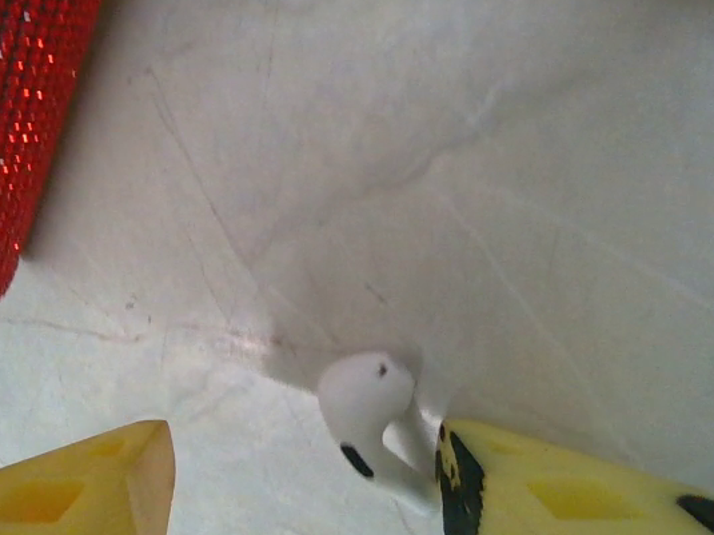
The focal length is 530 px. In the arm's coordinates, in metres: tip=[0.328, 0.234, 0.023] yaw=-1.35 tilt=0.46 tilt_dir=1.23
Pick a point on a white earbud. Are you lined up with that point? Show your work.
White earbud: at (371, 412)
Where the gripper would land: (327, 416)
Error right in the picture ~ 0.012 m
Error up in the picture ~ 0.010 m
Picture right, in the arm's axes = (cos(yaw), sin(yaw)) = (cos(-1.35), sin(-1.35)) = (0.219, -0.976)
Picture up, in the arm's axes = (-sin(yaw), cos(yaw)) = (0.976, 0.219)
Move = error right * picture right + error up * picture up = 0.012 * (0.219, -0.976) + 0.010 * (0.976, 0.219) = (0.012, -0.010) m
Target = tip + move = (0.328, 0.234) + (0.012, -0.010) = (0.340, 0.224) m
Distance to move = sqrt(0.012**2 + (-0.010)**2) = 0.016 m
Lined up (within 0.02 m)? 0.016 < 0.02, so yes
